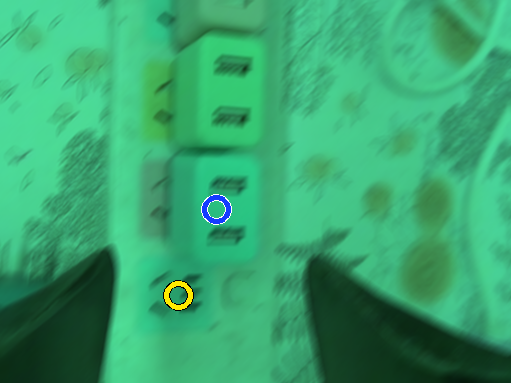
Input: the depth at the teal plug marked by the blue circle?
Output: The z-distance from the camera to the teal plug marked by the blue circle is 17.7 centimetres.
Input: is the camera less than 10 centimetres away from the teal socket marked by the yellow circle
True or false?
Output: false
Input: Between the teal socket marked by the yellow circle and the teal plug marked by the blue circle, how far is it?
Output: The distance separating the teal plug marked by the blue circle and the teal socket marked by the yellow circle is roughly 6.0 centimetres.
